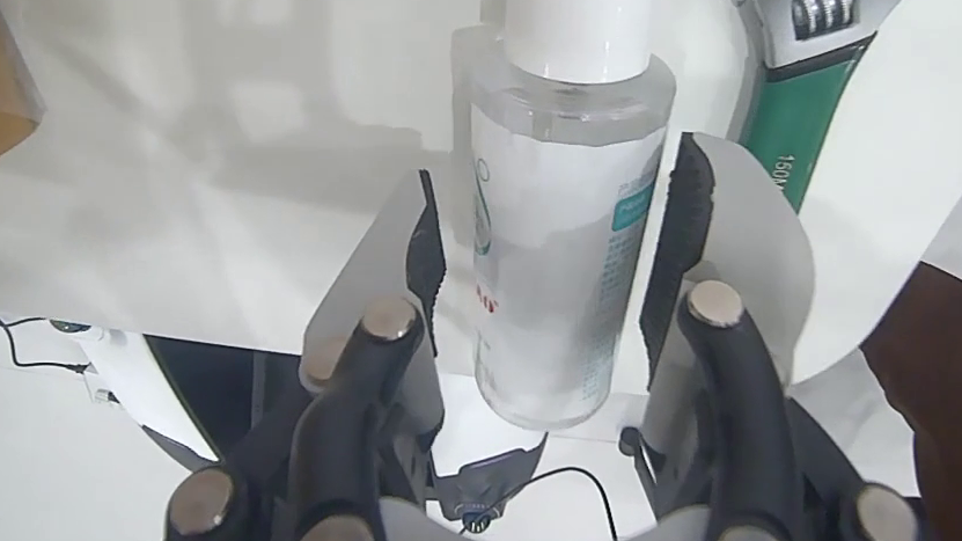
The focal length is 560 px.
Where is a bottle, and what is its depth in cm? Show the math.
Position in the image: (570, 96)
Opposite edges: (471, 89), (674, 86)
Size in the image = √((674 - 471)² + (89 - 86)²) = 203 px
True size ≈ 3.8 cm
Distance = focal length × true size / size in the image = 560 × 3.8 / 203 = 10.5 cm
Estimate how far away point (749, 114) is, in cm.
12.6
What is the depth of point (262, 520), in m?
0.069
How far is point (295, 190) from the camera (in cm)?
15.4
